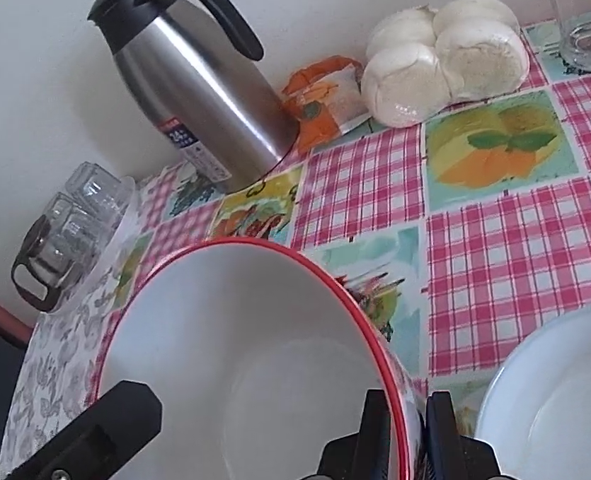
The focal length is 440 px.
Check whether the distance from the camera to the surface at [65, 166] is below 300 mm.
[1] No
[2] Yes
Answer:
[1] No
Check whether the distance from the camera to the surface at [468, 117] is below 190 mm.
[1] No
[2] Yes
Answer:
[1] No
Check whether the distance from the camera to the surface at [561, 71] is below 100 mm.
[1] No
[2] Yes
Answer:
[1] No
